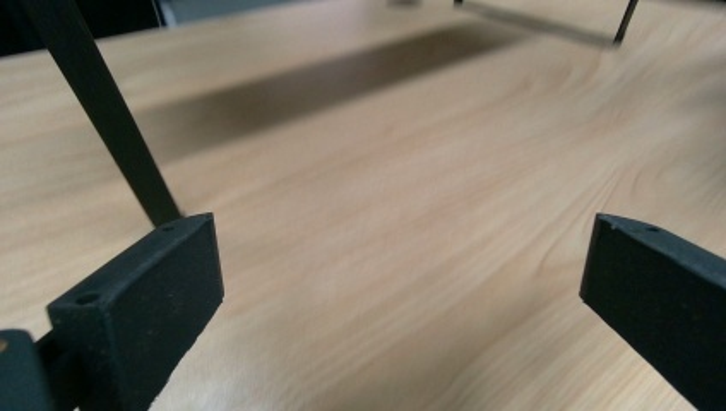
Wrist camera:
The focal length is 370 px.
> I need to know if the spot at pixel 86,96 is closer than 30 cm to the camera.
yes
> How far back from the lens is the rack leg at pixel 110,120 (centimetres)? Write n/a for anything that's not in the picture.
15.2
